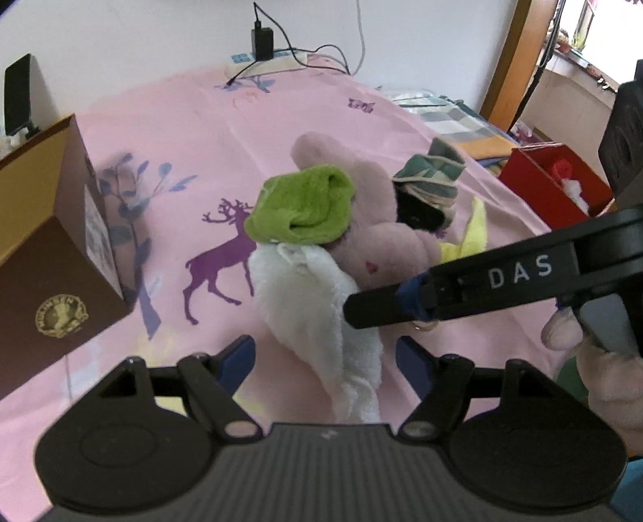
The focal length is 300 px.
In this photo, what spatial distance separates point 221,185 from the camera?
301mm

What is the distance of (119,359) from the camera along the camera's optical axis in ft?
0.595

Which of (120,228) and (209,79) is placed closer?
(120,228)

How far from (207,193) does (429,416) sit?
0.956 ft

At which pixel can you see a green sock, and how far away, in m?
[302,208], 0.177 m

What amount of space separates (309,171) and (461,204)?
0.683 feet

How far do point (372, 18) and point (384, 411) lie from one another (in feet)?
2.930

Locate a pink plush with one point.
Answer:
[375,225]

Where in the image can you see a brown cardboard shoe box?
[49, 249]

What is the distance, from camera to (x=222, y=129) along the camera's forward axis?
0.371 m

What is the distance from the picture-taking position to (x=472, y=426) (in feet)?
0.183

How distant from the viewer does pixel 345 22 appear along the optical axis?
610mm

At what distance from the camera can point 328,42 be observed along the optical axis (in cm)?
63.7

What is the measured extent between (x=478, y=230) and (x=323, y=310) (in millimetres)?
125

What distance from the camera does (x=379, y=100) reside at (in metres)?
0.463

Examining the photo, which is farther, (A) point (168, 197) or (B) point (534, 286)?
(A) point (168, 197)

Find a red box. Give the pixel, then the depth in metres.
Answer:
[554, 188], 0.373 metres

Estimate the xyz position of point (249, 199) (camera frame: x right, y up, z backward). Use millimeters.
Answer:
(-71, 61, -290)

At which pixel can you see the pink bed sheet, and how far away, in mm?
(167, 119), 394 mm

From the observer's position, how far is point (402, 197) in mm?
248

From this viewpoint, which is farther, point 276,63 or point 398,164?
point 276,63

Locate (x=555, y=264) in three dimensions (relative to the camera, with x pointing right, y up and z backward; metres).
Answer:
(0.062, 0.000, -0.063)

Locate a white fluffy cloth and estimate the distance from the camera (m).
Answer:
[318, 306], 0.158 m
